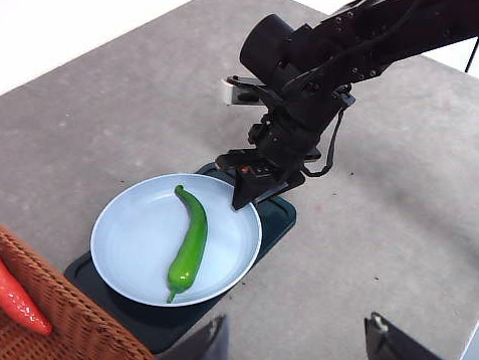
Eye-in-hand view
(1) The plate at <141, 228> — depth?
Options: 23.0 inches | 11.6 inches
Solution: 23.0 inches
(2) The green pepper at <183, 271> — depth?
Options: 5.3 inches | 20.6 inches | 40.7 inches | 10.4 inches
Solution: 20.6 inches
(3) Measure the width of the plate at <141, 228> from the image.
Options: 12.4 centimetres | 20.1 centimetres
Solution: 20.1 centimetres
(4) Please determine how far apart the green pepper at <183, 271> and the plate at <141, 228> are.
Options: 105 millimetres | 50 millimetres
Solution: 105 millimetres
